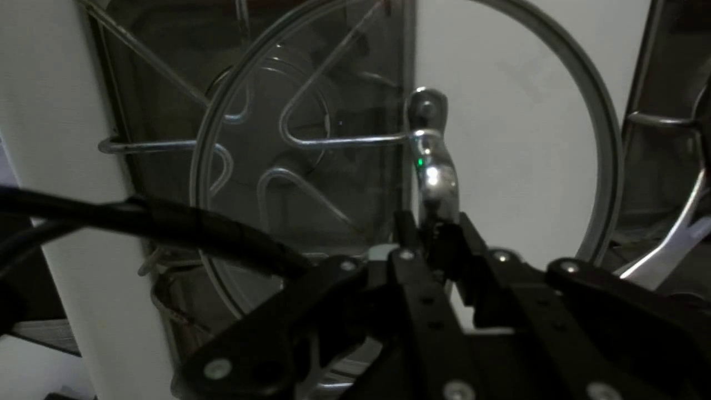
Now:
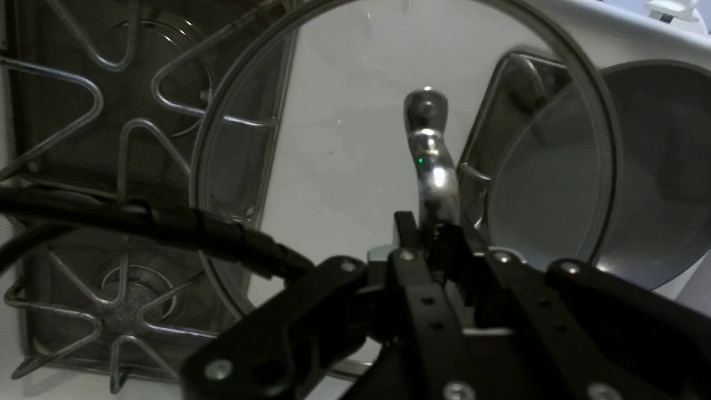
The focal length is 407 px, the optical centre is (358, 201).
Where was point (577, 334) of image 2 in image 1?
on the gripper
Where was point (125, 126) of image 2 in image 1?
[260, 181]
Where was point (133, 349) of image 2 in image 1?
out of view
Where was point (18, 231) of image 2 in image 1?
[171, 319]
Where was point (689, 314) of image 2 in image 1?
on the gripper
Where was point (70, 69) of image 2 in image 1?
[189, 136]
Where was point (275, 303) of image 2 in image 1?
on the gripper
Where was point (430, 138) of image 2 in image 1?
moved
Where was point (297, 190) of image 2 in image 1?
hidden
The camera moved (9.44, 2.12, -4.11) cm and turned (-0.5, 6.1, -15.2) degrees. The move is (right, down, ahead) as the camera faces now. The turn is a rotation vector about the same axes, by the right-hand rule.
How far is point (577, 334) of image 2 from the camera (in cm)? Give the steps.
In image 1: it moves with the camera, so can't triangulate
Estimated depth ≈ 8.7 cm
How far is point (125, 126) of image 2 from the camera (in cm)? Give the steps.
In image 1: (260, 181)
Lens distortion: small
Corrected for the turn = (260, 181) rotated by (0.5, -6.1, 15.2) degrees = (223, 145)
Parallax in x = 223 - 125 = 98 px
Pixels from centre = 223 - 358 = -135 px
Depth = (focal length · move right - pixels from centre · move ahead) / parallax = (407 · 9.44 - (-135) · (-4.11)) / 98 = (3842.08 - 554.85) / 98 = 3287.23 / 98 = 33.5 cm
